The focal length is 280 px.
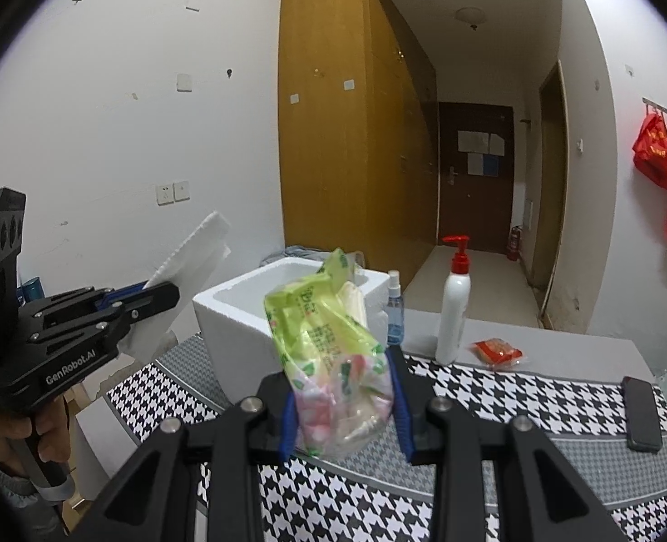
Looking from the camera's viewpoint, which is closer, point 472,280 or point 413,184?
point 413,184

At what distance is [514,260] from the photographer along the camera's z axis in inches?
120.57

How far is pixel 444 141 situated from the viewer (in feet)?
10.682

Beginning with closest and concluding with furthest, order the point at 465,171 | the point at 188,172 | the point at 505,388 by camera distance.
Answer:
the point at 505,388 → the point at 188,172 → the point at 465,171

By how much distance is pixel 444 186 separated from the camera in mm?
3468

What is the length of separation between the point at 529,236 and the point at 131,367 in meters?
3.557

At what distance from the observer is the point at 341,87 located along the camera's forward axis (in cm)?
128.3

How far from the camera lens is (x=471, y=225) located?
3448 mm

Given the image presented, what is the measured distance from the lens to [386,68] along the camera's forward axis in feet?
4.673

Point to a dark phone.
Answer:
(642, 421)

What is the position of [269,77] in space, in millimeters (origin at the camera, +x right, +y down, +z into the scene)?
(-404, -1180, 1367)

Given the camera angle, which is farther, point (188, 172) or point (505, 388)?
point (188, 172)

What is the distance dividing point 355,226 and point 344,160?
14.72 inches

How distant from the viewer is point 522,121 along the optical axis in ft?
7.919

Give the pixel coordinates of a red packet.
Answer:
(496, 352)

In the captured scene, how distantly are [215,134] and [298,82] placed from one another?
61.8cm

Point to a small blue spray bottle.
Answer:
(394, 312)

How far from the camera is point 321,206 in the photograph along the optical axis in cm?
159.2

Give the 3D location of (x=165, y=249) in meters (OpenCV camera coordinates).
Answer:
(-0.738, -0.098, 1.061)

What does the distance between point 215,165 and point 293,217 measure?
0.624 m

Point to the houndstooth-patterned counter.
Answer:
(503,389)
